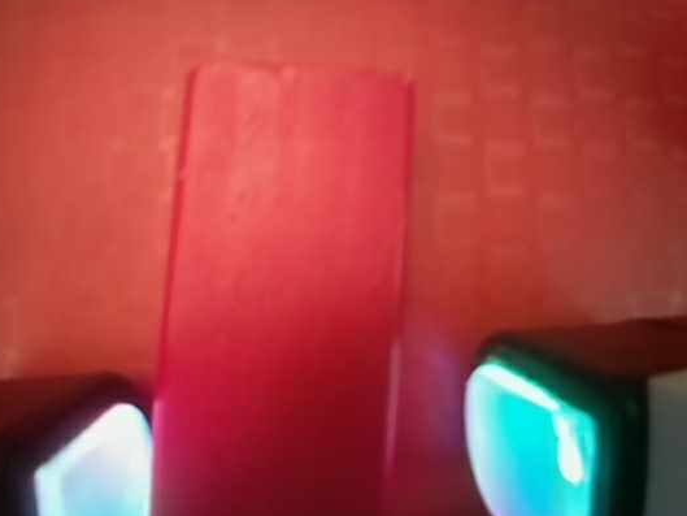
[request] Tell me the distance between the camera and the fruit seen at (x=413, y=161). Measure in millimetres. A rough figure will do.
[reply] I can't spot any fruit.
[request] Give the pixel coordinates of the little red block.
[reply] (x=283, y=316)
